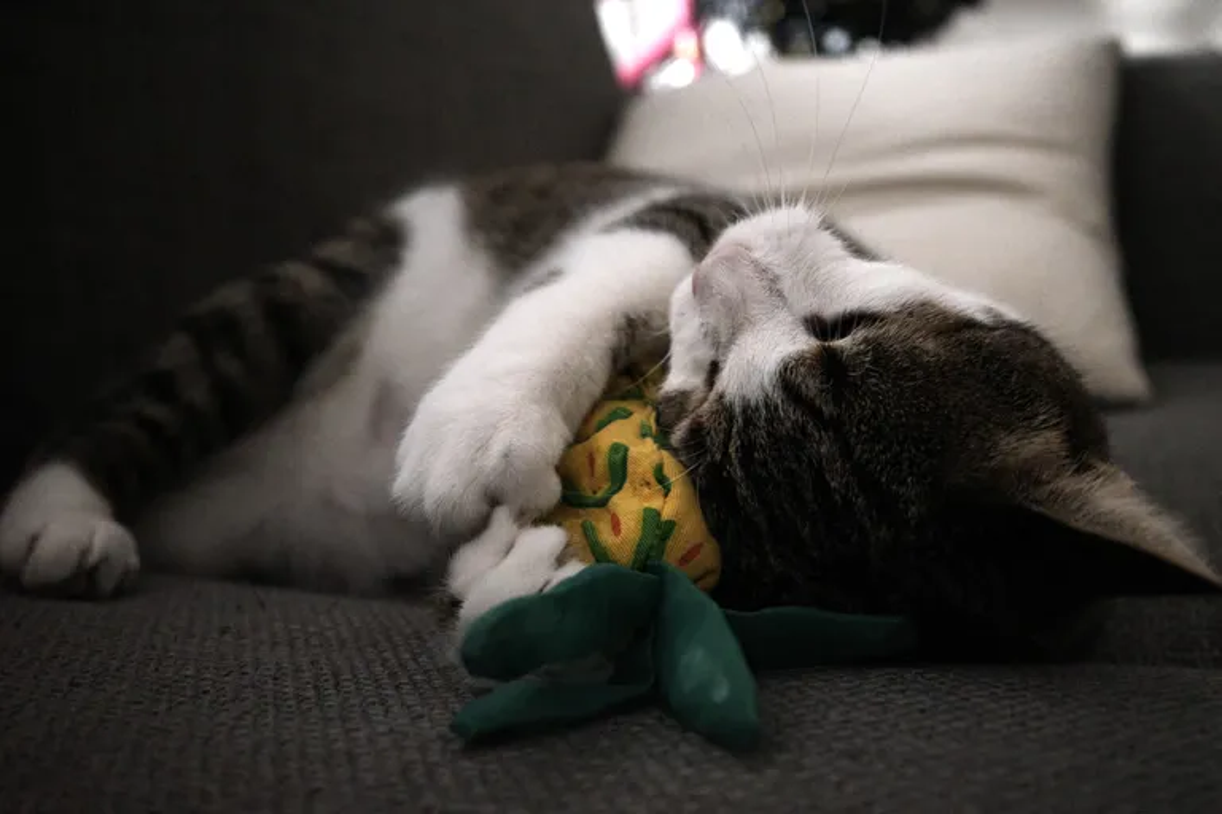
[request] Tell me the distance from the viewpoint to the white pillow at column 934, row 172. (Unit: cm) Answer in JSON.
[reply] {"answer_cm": 88.7}
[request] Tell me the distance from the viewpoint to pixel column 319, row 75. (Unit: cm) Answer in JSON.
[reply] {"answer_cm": 83.1}
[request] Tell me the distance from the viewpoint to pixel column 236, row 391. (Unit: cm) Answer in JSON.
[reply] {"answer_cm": 69.6}
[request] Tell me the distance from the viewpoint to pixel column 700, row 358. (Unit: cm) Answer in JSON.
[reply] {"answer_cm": 56.9}
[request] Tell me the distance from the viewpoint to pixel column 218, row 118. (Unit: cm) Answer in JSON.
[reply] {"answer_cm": 77.8}
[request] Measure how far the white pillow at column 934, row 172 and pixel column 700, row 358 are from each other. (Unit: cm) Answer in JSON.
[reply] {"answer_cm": 40.3}
